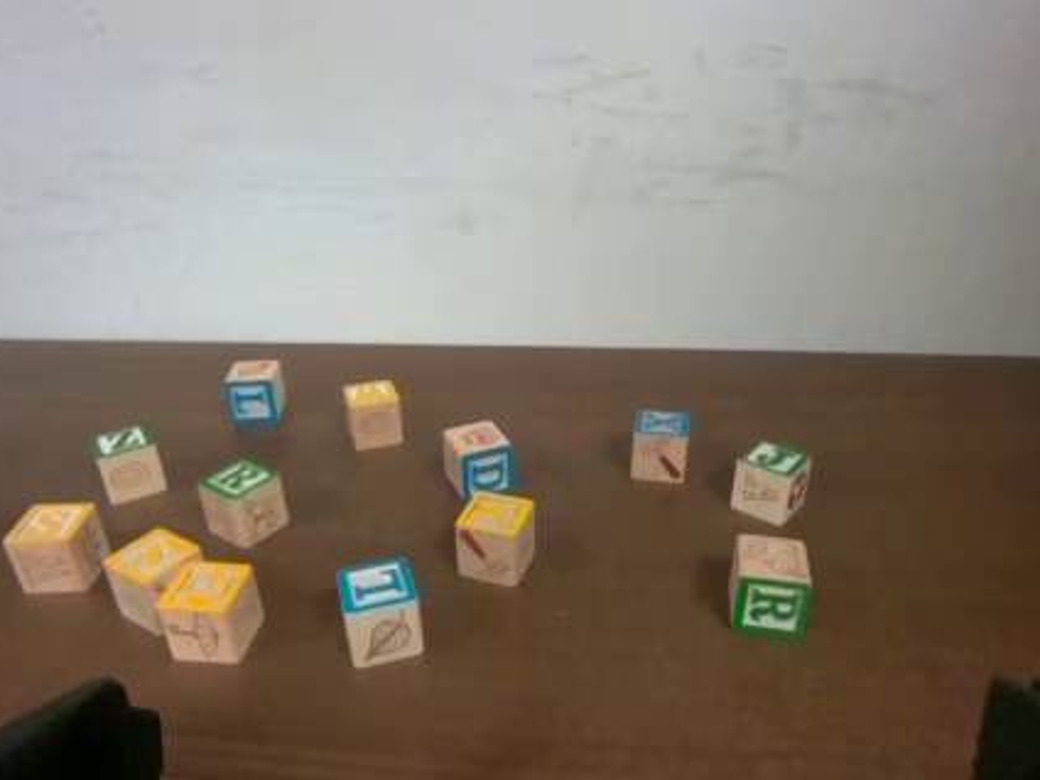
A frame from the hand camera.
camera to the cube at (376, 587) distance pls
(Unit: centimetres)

roughly 33.1 centimeters

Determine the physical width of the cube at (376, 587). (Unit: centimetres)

roughly 3.0 centimeters

